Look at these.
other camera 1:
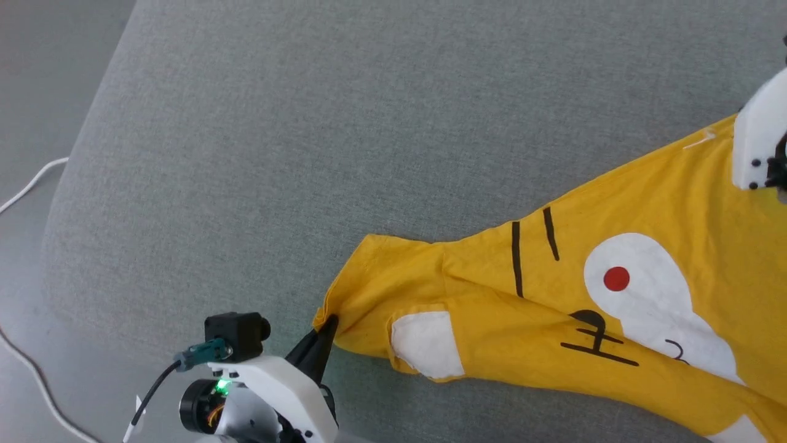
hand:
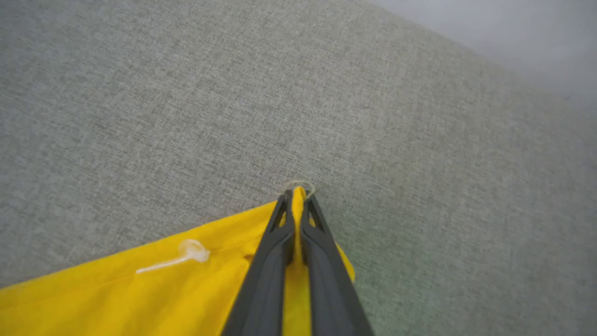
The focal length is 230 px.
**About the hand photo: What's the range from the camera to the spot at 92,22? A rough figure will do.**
about 0.13 metres

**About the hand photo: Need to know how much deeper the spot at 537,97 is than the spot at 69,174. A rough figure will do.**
about 0.07 metres

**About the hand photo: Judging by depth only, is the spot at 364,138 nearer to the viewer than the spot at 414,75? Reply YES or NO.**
YES

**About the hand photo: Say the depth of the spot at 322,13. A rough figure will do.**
about 0.16 metres

